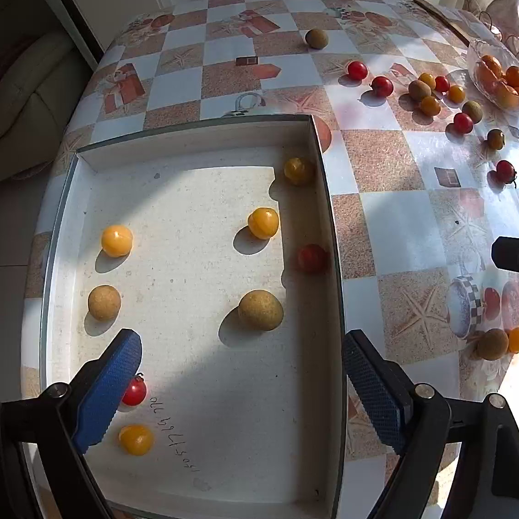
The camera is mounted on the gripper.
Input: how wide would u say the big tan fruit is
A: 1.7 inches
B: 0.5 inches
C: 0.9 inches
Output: C: 0.9 inches
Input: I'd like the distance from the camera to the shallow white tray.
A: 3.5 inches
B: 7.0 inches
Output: B: 7.0 inches
